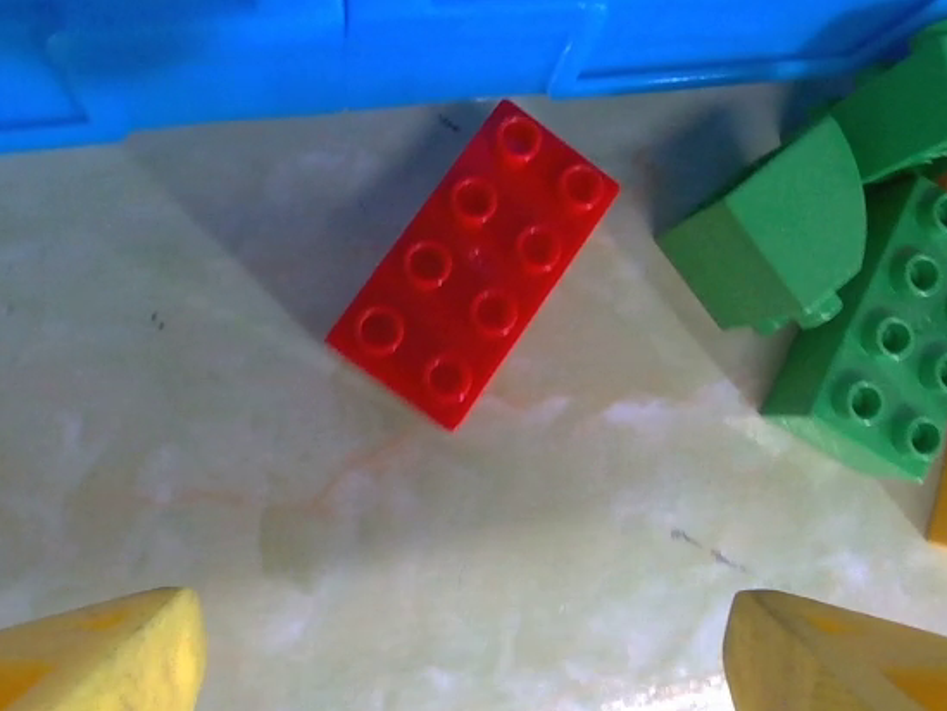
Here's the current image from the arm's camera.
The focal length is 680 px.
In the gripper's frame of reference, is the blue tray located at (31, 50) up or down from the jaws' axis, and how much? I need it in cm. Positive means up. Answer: 6.5
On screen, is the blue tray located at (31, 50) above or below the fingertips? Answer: above
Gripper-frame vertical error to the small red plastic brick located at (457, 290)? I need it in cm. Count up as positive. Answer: 2.0
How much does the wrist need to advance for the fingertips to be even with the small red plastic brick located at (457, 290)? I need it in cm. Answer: 5.7
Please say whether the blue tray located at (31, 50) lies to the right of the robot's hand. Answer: no
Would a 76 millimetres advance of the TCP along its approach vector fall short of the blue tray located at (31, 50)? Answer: no
